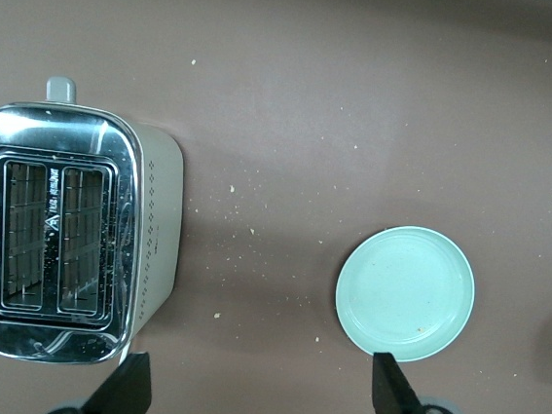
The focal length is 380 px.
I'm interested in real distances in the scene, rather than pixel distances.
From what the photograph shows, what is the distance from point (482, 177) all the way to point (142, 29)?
20.13 inches

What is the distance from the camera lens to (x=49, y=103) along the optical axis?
13.59 inches

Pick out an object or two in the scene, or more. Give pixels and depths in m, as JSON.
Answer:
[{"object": "toaster", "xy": [65, 232], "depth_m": 0.360}]

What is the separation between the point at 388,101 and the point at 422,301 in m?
0.290

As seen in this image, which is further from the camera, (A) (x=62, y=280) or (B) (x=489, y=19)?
(B) (x=489, y=19)

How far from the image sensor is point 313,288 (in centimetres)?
54.5

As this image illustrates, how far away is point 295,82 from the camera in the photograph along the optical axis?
0.518 meters

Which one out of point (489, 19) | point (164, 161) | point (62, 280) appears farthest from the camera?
point (489, 19)

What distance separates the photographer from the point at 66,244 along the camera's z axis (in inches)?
14.33

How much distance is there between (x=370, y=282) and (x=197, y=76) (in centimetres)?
37.4

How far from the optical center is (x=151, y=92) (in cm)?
51.9

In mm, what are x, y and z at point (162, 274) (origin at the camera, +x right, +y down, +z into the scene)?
(-137, 81, 455)

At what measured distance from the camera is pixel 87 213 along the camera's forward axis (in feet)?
1.246

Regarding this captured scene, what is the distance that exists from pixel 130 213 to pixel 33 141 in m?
0.105

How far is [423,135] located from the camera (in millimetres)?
524

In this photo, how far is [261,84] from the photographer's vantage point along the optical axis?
0.518 meters

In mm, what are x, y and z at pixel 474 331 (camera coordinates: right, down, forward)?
(299, 188, 551)

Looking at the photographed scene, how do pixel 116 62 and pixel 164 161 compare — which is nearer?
pixel 164 161
